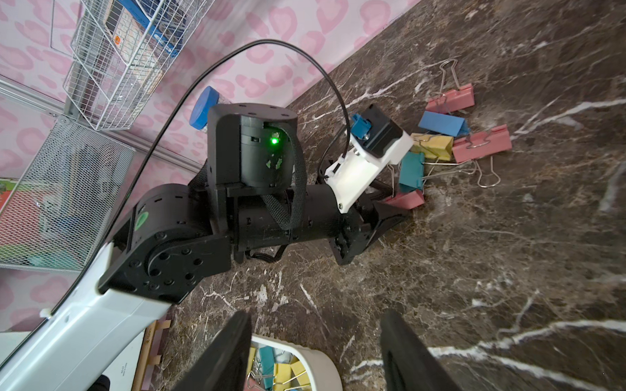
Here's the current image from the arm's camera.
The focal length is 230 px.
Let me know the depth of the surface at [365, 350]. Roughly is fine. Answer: Approximately 11 inches
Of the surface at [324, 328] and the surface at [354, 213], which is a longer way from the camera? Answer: The surface at [324, 328]
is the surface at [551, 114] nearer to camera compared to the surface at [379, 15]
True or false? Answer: True
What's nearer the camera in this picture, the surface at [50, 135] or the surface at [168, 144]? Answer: The surface at [50, 135]
